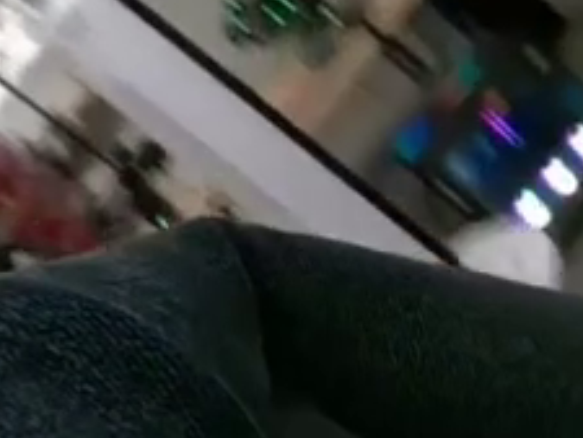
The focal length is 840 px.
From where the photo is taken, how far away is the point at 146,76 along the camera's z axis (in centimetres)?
162.8

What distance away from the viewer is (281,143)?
1704 millimetres

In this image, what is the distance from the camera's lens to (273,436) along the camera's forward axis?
0.270 feet

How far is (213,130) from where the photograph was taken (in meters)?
1.67

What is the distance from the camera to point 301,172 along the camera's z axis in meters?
1.72

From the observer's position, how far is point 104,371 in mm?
72

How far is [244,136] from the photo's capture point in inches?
66.43

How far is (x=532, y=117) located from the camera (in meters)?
2.79
